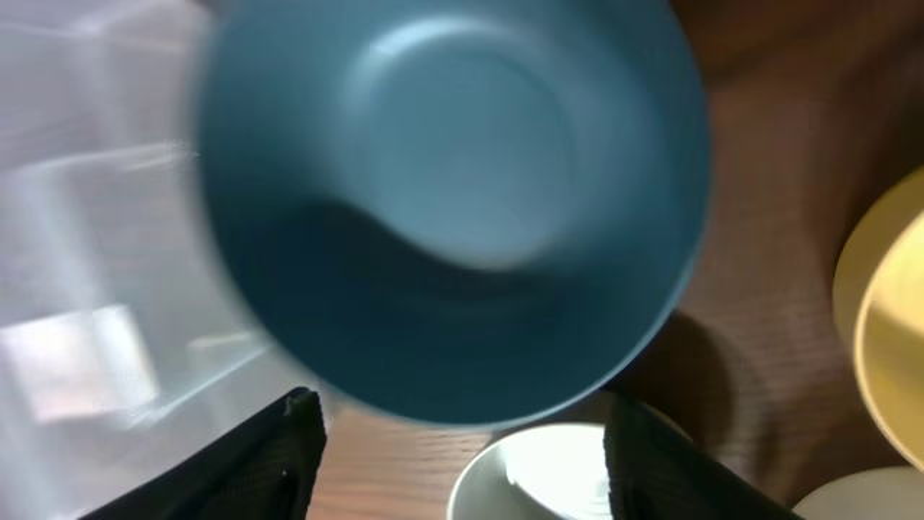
**Question:** How much lateral travel brings the tool tip in line with the small yellow bowl at (881,266)?
A. 11.6 centimetres right
B. 11.6 centimetres left
**Answer:** A

**Question:** the move, not forward, that aims the claw at the blue bowl at (454,143)?
A. 0.2 centimetres left; 3.2 centimetres up
B. 0.2 centimetres left; 3.2 centimetres down
**Answer:** A

**Question:** After a 6.6 centimetres push forward along its pointing axis, is the end effector still shy of the blue bowl at (454,143)?
A. No
B. Yes
**Answer:** B

**Question:** The small yellow bowl at (881,266) — depth?
A. 12.7 centimetres
B. 23.4 centimetres
C. 6.9 centimetres
**Answer:** A

